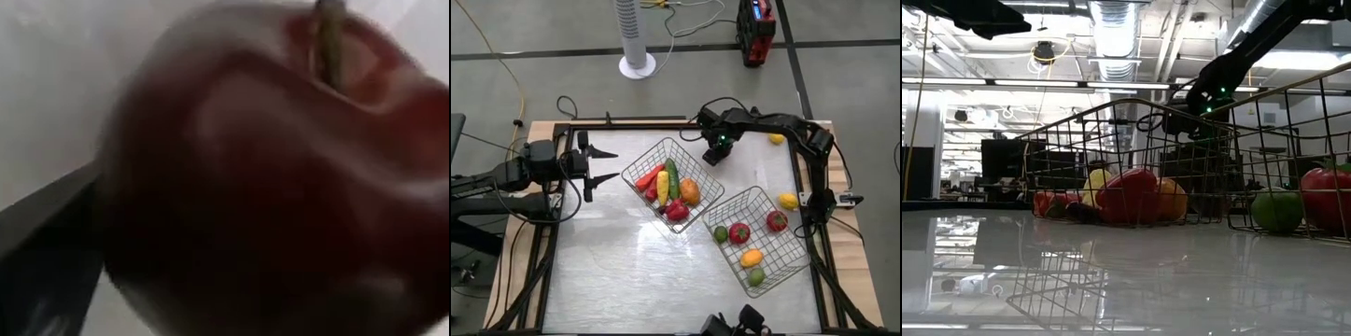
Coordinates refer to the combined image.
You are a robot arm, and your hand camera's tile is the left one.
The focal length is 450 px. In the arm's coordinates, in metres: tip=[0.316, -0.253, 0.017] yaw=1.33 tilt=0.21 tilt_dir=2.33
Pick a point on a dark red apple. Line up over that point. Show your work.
Dark red apple: pixel (299, 176)
Spot straight below the gripper: (263, 178)
Gap right in the image ~ -0.003 m
Gap up in the image ~ 0.015 m
Image right, in the arm's axes = (cos(yaw), sin(yaw)) = (cos(1.33), sin(1.33)) = (0.238, 0.971)
Image up, in the arm's axes = (-sin(yaw), cos(yaw)) = (-0.971, 0.238)
Move = gap right * image right + gap up * image up = -0.003 * (0.238, 0.971) + 0.015 * (-0.971, 0.238) = (-0.015, 0.001) m
Goal = tip + move = (0.316, -0.253) + (-0.015, 0.001) = (0.301, -0.252) m
Distance to move = sqrt((-0.015)**2 + 0.001**2) = 0.015 m
Already lined up (within 0.02 m)? 0.015 < 0.02, so yes
